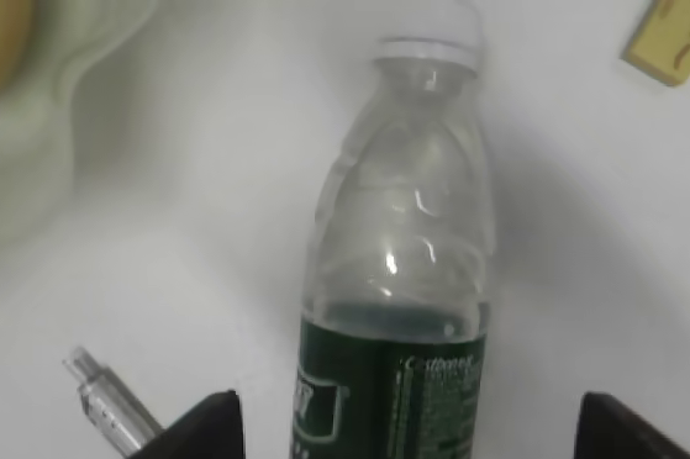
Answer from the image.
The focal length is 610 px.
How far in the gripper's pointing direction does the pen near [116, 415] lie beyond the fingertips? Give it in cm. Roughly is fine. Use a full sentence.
The pen near [116, 415] lies ahead of the gripper tips, along the gripper axis, by 8 cm.
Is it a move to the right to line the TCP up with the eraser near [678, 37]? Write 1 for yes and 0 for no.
1
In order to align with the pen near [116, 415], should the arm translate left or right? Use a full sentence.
In this image, the pen near [116, 415] sits on the gripper's left.
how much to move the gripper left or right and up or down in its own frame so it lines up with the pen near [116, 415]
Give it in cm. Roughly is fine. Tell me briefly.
Shift 10 cm to the left and 5 cm down.
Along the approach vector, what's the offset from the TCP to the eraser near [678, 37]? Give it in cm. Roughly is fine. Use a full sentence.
The gripper's remaining advance to be level with the eraser near [678, 37] is 11 cm.
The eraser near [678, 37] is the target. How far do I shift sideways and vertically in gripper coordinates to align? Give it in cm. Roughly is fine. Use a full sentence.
Move the gripper 9 cm to the right and 7 cm up.
